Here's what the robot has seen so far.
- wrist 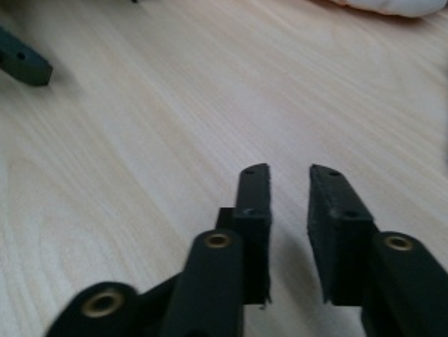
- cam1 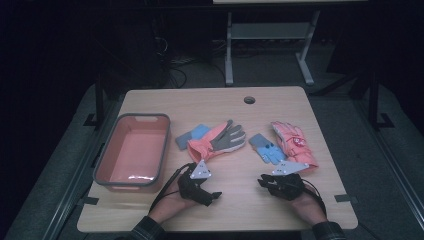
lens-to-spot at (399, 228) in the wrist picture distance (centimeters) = 11.9
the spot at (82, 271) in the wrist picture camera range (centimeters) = 12.3
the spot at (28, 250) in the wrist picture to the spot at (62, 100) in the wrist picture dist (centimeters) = 7.7
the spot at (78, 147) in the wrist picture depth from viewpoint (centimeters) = 15.3
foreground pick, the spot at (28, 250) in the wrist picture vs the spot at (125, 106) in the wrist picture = spot at (28, 250) in the wrist picture
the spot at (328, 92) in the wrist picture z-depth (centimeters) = 15.8
